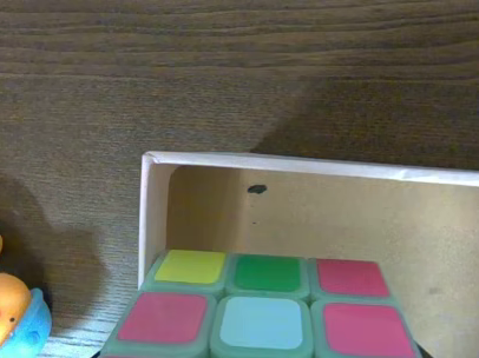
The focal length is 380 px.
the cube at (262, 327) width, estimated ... 0.7 inches.
